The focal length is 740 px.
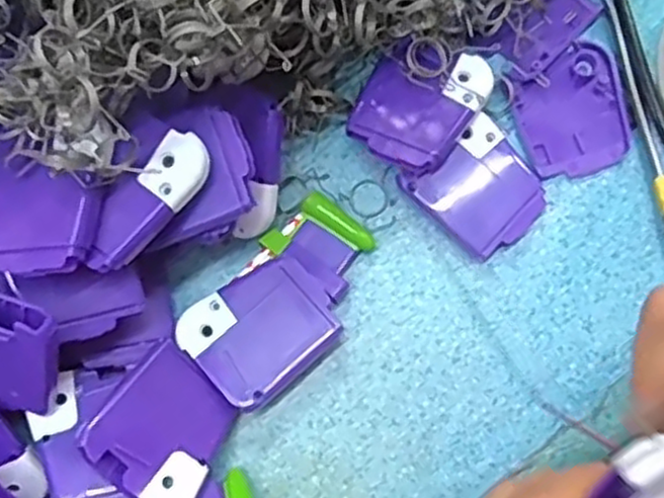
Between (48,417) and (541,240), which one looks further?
(541,240)

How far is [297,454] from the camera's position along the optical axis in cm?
32.6

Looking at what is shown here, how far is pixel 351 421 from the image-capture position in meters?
0.33

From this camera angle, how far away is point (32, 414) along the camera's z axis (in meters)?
0.31

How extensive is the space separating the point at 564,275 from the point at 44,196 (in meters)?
0.22

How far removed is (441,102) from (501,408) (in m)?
0.14

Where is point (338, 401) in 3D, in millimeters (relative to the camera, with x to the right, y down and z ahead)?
(3, 68, 330)

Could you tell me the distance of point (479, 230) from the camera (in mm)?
331

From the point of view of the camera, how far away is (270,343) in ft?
1.04

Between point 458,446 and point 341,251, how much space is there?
101 millimetres

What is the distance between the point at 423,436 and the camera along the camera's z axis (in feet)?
1.07

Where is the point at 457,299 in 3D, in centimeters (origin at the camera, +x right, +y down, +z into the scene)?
(5.7, 2.3, 33.7)

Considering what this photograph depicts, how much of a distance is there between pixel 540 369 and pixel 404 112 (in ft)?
0.43

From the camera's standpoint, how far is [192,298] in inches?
13.49

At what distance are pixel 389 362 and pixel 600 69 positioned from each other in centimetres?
17.2

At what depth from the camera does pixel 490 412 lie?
0.33m

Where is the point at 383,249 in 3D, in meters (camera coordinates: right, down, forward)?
(0.024, 0.000, 0.343)

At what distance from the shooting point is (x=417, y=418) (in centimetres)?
32.7

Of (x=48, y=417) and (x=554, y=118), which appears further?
(x=554, y=118)

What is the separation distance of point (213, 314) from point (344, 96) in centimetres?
12.4
